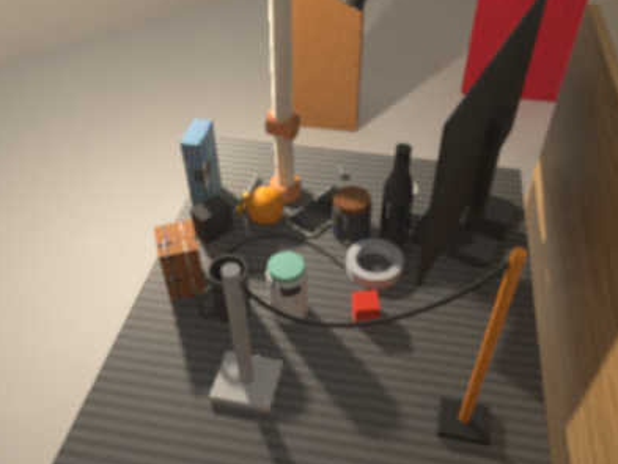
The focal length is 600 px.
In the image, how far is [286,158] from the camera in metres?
1.26

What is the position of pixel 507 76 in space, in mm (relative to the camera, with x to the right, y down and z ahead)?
(357, -281, 1074)

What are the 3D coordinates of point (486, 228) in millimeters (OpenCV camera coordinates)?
(370, -7, 1249)

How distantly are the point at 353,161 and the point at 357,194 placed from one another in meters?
0.25

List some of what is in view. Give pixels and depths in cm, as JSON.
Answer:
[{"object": "jar", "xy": [286, 285], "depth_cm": 102.0}, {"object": "block", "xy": [211, 219], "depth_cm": 120.6}, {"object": "cube", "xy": [365, 305], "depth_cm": 106.8}, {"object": "bottle", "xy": [397, 198], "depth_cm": 113.4}]

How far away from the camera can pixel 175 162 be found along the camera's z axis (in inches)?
95.10

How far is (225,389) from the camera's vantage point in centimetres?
98.6

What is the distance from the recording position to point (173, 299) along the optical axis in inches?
44.66

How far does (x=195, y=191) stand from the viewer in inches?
50.22

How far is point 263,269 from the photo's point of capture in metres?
1.18

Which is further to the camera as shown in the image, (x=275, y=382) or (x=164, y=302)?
(x=164, y=302)

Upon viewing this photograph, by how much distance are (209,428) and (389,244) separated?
49.0 centimetres

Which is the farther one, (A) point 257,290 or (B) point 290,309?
(A) point 257,290

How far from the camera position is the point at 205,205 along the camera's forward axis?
4.013 feet

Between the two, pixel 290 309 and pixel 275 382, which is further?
pixel 290 309

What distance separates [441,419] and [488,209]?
1.697 ft

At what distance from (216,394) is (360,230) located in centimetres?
42.8

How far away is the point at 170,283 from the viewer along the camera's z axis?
3.620ft
